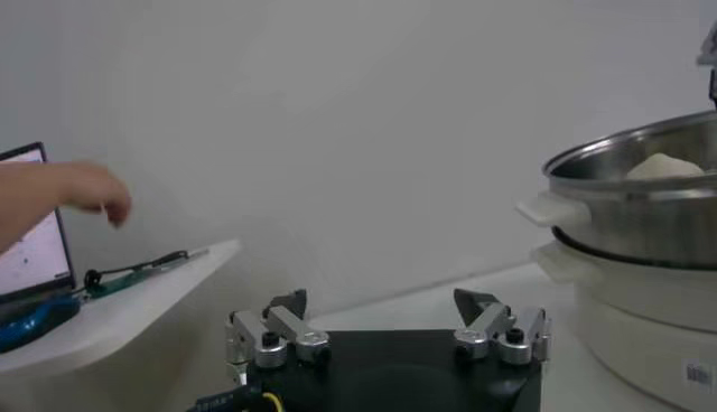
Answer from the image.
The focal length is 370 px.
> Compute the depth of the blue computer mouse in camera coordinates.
roughly 43.8 centimetres
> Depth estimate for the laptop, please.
roughly 63.4 centimetres
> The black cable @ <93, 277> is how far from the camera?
roughly 54.4 centimetres
